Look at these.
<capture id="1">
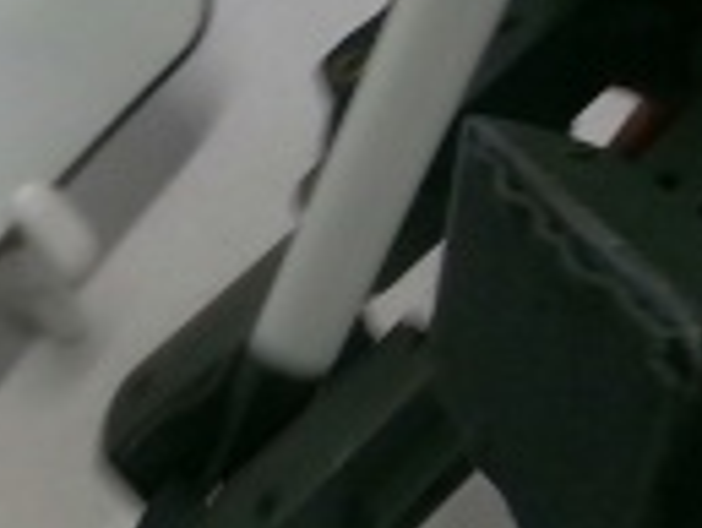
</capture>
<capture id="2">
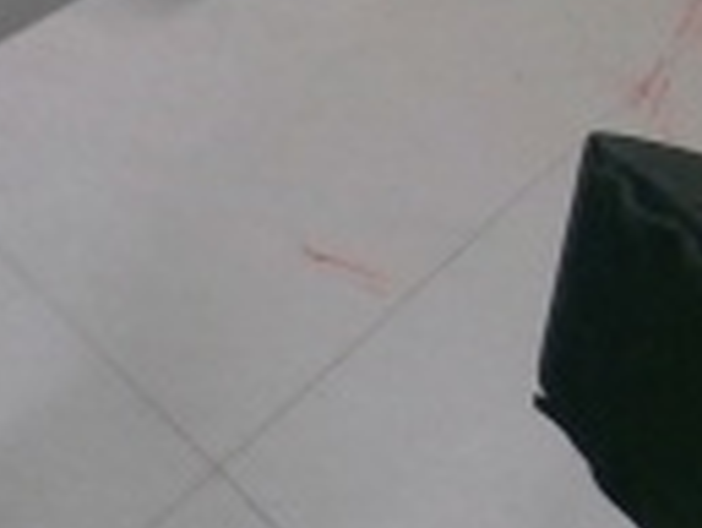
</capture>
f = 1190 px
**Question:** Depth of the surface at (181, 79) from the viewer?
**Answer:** Approx. 7.7 inches.

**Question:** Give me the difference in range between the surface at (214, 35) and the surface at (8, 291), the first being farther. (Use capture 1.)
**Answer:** Approx. 4.2 inches.

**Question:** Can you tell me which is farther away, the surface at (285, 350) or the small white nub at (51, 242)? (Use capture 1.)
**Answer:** The small white nub at (51, 242).

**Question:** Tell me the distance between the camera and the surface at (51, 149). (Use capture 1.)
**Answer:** Approx. 10.4 inches.

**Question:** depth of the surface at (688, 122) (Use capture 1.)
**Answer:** Approx. 6.2 inches.

